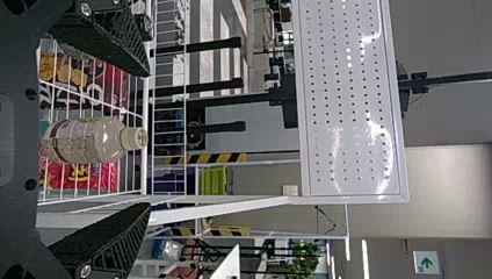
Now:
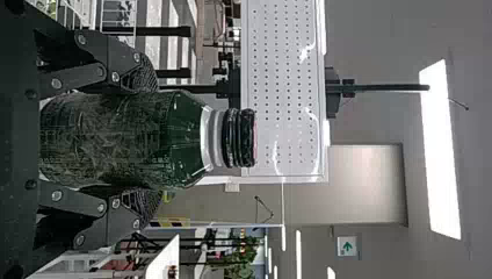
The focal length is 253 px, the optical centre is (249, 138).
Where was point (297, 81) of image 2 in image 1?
[362, 84]
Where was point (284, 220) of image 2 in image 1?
[349, 231]
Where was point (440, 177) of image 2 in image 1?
out of view
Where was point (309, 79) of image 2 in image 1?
[377, 80]
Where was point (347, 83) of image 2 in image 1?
[417, 77]
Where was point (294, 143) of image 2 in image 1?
[362, 156]
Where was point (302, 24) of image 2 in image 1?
[364, 18]
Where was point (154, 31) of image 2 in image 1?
[207, 46]
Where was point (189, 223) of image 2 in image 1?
[249, 233]
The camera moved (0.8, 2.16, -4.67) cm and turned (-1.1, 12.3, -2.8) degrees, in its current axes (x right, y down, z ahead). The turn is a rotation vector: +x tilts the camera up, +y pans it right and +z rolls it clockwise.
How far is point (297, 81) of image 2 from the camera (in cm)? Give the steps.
Match in image 1: (362, 84)
Lens distortion: small
With the camera's turn undone = (362, 84) rotated by (1.1, -12.3, 2.8) degrees = (304, 87)
Parallax in x = 304 - 297 = 7 px, too small to triangulate
Depth: about 57.2 cm
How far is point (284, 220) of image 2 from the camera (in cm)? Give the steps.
Match in image 1: (349, 231)
Lens distortion: small
With the camera's turn undone = (349, 231) rotated by (1.1, -12.3, 2.8) degrees = (286, 224)
Parallax in y = 224 - 220 = 4 px, too small to triangulate
Depth: about 214.2 cm
